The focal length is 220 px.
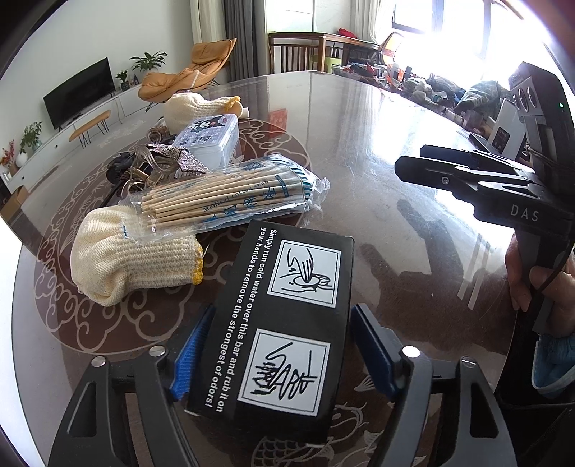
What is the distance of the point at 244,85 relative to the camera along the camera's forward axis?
0.44 meters

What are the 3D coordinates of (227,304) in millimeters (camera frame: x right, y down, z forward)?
(-23, 24, 93)

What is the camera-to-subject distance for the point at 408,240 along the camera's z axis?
156 millimetres

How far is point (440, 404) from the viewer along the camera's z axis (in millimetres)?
84

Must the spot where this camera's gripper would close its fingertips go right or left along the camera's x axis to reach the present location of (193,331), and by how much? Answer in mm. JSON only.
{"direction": "left", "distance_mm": 36}

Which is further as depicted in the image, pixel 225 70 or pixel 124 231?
pixel 225 70

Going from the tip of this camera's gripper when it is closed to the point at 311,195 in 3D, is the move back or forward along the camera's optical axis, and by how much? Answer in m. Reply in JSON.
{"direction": "forward", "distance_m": 0.027}

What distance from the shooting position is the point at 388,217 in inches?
6.71

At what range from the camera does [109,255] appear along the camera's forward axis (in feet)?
0.33

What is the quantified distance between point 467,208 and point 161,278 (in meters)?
0.29

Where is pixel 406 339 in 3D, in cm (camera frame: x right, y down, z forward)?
(7.7, 5.5, 11.2)

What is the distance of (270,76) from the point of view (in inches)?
19.97

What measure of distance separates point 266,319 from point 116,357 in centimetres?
10.8

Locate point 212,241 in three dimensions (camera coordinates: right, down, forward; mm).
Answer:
(-49, -6, 152)

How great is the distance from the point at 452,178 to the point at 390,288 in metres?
0.08

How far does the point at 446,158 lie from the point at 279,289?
195 millimetres

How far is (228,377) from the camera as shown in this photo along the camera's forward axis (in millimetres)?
75

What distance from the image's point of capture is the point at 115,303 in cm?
10.9

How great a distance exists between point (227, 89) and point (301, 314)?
0.55 metres

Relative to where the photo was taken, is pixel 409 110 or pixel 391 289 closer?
pixel 391 289

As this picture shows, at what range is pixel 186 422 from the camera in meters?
0.08

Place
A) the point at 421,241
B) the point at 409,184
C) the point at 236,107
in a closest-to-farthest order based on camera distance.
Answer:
1. the point at 421,241
2. the point at 409,184
3. the point at 236,107

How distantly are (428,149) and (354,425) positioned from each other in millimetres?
229

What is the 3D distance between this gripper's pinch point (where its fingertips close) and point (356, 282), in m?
0.05

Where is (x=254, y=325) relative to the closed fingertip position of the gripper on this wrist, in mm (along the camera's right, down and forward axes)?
(-11, -3, -42)

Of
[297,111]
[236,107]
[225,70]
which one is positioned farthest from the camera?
[225,70]

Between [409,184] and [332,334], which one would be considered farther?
[409,184]
